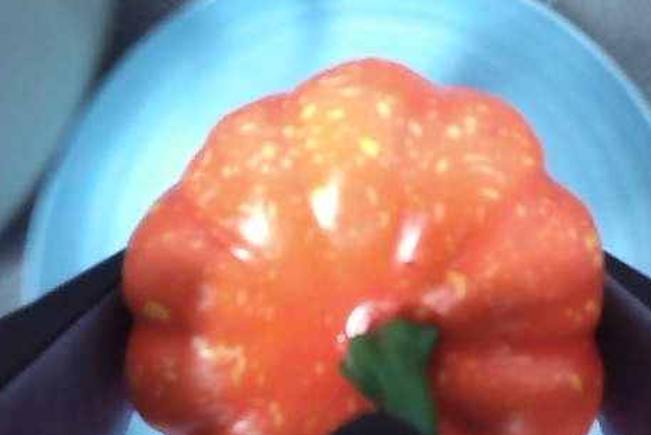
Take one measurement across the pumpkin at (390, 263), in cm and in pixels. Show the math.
Actual size ≈ 7.4 cm
Opposite edges: (124, 263), (603, 263)
Size in the image = 603 - 124 = 479 px
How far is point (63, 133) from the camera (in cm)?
20.7
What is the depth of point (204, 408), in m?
0.089
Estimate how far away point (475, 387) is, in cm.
9.1
